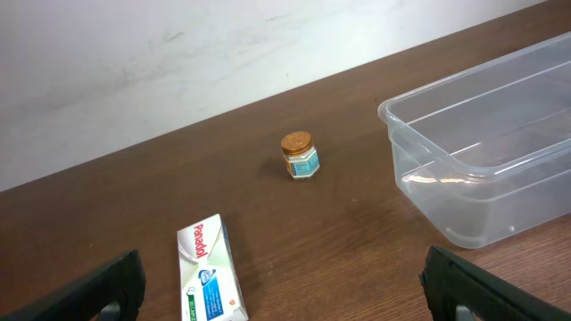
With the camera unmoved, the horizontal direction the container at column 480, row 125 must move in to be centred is left.
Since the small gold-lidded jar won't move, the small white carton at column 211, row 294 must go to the right in the image to meet it.
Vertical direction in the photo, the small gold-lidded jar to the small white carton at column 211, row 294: down.
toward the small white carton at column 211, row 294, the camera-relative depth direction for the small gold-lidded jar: closer
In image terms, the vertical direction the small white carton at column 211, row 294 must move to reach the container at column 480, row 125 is up.
